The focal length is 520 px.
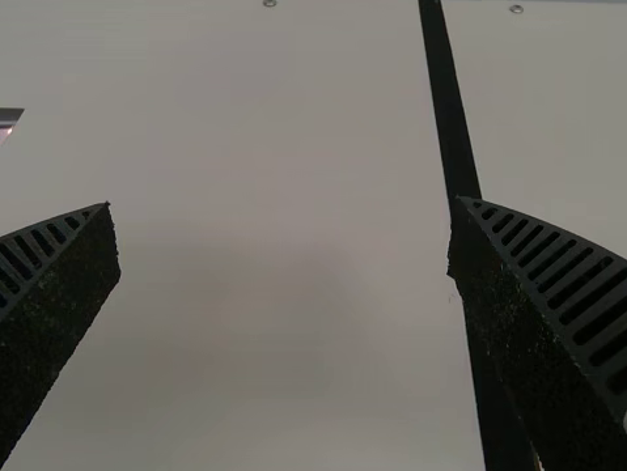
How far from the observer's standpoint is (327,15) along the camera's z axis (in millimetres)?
514

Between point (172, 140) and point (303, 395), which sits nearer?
point (303, 395)

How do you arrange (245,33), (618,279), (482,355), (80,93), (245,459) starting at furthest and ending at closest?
1. (245,33)
2. (80,93)
3. (482,355)
4. (245,459)
5. (618,279)

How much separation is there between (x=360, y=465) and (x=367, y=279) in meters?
0.111

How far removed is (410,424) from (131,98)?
0.341 metres

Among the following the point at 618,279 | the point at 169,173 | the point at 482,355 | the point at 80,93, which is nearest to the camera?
the point at 618,279

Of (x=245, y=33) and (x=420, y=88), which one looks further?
(x=245, y=33)

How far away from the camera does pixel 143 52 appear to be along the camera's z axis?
477mm

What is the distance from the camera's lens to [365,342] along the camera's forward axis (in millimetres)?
305

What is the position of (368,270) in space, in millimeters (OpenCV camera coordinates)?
(36, 22, 335)

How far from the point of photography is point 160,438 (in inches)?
10.73

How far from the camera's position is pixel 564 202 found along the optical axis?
0.370m

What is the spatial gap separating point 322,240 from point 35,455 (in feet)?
0.667

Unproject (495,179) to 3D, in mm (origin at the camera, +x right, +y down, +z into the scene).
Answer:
(136, -42, 383)

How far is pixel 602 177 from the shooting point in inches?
15.14

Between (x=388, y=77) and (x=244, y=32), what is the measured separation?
0.499 feet

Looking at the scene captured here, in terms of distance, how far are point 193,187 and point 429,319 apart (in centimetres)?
19.1

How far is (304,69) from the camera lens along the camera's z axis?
46.0 centimetres

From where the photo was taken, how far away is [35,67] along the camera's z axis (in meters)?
0.464

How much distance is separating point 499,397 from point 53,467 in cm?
23.7

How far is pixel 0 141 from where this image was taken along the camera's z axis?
40.9 cm

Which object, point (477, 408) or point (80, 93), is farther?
point (80, 93)

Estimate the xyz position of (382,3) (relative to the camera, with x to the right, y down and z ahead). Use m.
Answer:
(0.073, -0.243, 0.528)
